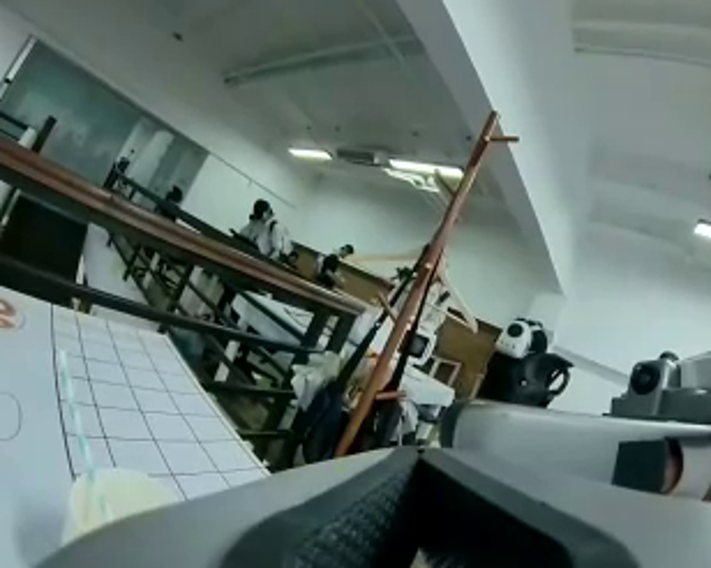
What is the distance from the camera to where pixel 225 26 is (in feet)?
14.04

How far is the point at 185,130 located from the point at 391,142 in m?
3.41

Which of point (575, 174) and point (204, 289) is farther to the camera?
point (575, 174)

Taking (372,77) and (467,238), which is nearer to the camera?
(372,77)

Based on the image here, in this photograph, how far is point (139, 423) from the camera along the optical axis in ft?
1.43

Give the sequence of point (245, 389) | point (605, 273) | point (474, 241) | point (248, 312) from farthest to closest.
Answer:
point (474, 241), point (605, 273), point (248, 312), point (245, 389)

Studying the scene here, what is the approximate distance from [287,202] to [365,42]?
3790 mm

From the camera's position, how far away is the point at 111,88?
4497 millimetres

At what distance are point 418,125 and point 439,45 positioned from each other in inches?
129.84

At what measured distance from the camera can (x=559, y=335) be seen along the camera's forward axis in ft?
12.41

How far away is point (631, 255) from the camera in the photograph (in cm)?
354.9

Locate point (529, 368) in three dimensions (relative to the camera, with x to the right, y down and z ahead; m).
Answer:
(0.674, 0.336, 1.233)

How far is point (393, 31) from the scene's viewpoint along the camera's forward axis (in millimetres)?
3043

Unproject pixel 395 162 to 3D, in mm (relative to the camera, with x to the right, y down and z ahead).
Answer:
(510, -1612, 4449)

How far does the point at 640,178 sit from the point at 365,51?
10.873 ft

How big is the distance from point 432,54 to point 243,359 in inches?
95.49

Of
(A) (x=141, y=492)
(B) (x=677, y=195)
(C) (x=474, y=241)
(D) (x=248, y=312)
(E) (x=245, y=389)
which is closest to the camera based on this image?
(A) (x=141, y=492)

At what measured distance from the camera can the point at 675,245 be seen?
10.637 ft

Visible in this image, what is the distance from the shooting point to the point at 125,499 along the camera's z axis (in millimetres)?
219

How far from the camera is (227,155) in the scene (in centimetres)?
595.1

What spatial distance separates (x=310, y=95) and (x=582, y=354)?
5222 millimetres

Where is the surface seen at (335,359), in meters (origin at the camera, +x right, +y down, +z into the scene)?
(-0.063, 0.230, 1.066)

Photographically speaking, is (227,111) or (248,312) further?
(227,111)
